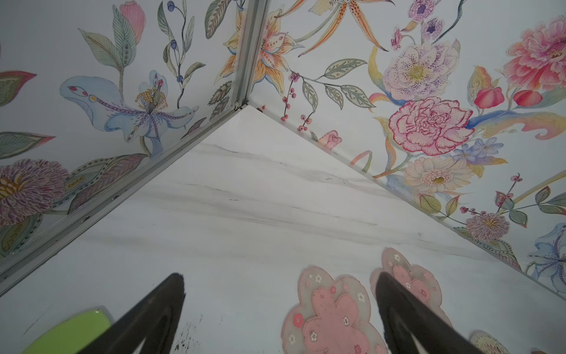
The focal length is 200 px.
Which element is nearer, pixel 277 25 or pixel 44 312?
pixel 44 312

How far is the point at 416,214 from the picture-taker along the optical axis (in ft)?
1.622

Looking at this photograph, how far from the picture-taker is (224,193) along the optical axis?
13.59 inches

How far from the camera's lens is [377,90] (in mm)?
448

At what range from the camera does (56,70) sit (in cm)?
20.5

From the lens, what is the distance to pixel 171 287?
8.5 cm

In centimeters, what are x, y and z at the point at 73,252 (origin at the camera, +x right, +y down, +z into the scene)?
(-24.0, 8.7, 23.0)

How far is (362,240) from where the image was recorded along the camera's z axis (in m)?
0.385

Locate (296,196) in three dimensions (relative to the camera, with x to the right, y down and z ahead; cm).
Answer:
(3.2, 4.4, 39.7)

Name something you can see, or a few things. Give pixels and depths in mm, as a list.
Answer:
- green brush (70,333): 189 mm
- pink flower coaster (330,316): 282 mm

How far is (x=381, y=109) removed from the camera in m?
0.466

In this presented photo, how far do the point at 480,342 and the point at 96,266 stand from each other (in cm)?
58.6

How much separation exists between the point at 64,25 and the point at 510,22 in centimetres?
60.9

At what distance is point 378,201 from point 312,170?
0.175 m

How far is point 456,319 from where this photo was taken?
34.9cm

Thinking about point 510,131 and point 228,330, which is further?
point 510,131

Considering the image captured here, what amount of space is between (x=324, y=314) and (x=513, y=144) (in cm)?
49.8

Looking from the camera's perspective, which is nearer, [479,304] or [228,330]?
[228,330]
